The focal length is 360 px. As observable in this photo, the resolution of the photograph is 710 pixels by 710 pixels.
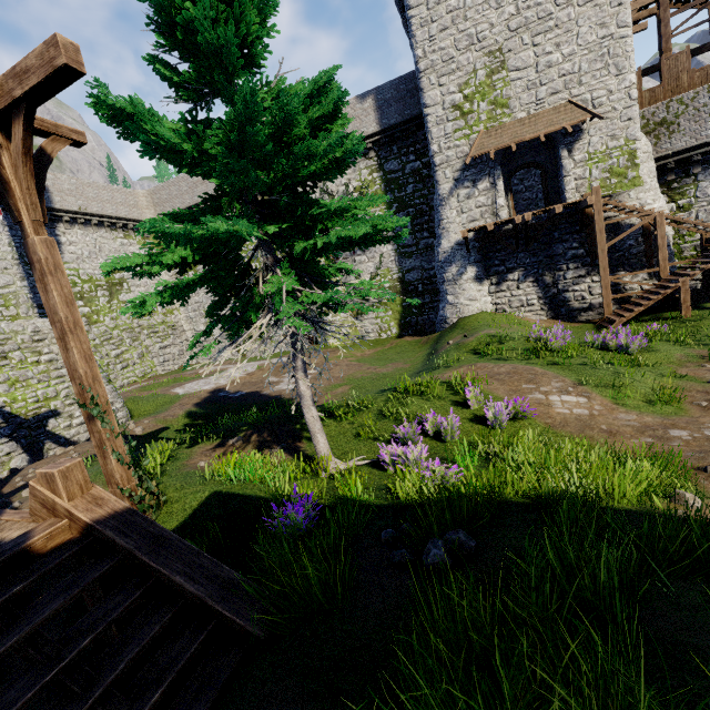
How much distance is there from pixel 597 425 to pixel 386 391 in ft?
18.2

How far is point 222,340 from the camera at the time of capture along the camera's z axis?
1273 inches

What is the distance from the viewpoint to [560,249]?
19.3 meters

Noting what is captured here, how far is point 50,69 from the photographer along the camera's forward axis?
422cm

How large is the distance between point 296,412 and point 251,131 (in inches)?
335

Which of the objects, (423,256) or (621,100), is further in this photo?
(423,256)

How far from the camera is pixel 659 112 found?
18219mm

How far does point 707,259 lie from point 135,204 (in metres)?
38.0

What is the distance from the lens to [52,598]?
3172 mm

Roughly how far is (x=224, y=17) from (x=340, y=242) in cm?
352

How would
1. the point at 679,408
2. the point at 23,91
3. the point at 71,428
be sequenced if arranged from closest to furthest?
the point at 23,91, the point at 679,408, the point at 71,428

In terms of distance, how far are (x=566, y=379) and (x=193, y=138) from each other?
1038cm

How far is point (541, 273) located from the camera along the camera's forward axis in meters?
20.0

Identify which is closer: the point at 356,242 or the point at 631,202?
the point at 356,242

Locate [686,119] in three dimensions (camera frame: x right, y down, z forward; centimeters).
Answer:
(1656, -1179, 1775)

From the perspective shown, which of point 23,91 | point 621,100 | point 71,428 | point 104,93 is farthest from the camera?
point 621,100

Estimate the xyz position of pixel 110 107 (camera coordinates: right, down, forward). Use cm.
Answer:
(-373, -378, 541)

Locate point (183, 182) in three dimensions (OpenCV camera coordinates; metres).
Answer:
(-14.21, -14.30, 29.42)

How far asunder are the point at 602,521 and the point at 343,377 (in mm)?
15609

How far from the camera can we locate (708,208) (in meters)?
18.4

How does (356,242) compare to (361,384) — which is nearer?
(356,242)

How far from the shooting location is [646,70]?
65.5 ft

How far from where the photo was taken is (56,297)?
5145 millimetres
